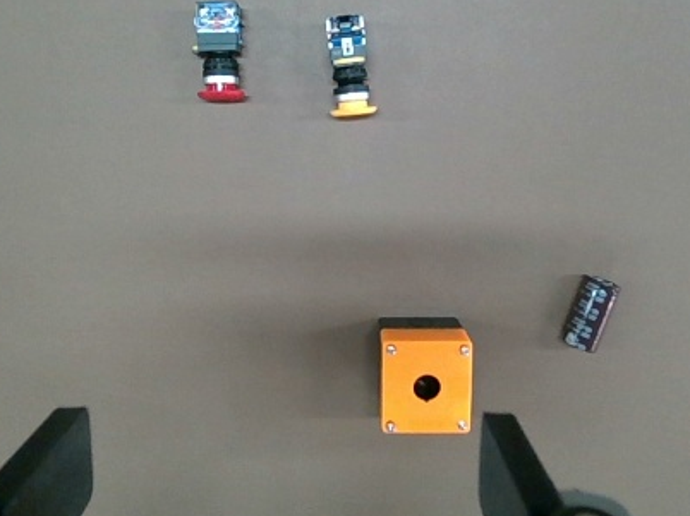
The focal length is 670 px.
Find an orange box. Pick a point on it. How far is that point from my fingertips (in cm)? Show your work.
Where the fingertips would meet: at (291, 429), depth ≈ 16.4 cm
Orange box: at (424, 348), depth ≈ 53.0 cm
Ahead = object depth - fingertip depth = 53.0 - 16.4 = 36.6 cm
Right of the fingertips ≈ 8.2 cm
Down from the fingertips ≈ 6.9 cm
Total distance = √(ahead² + right² + down²) = √(36.6² + 8.2² + 6.9²) = 38.1 cm
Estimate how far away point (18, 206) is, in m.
0.58
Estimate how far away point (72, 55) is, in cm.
56.4
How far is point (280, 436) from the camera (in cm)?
60.6
